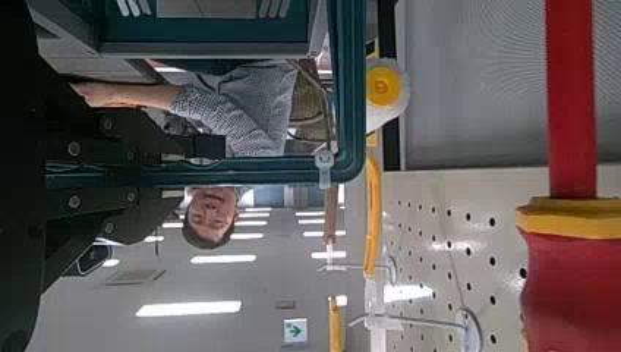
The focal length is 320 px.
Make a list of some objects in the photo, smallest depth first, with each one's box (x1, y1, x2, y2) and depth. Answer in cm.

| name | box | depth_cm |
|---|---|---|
| red and yellow tool | [517, 0, 621, 352] | 7.2 |
| teal plastic frame | [47, 0, 366, 188] | 12.0 |
| yellow handled tool | [363, 155, 382, 279] | 24.6 |
| white pegboard | [382, 166, 621, 352] | 28.3 |
| ceiling light | [384, 285, 434, 304] | 40.8 |
| ceiling light | [136, 301, 242, 317] | 331.3 |
| ceiling light | [190, 255, 256, 264] | 380.7 |

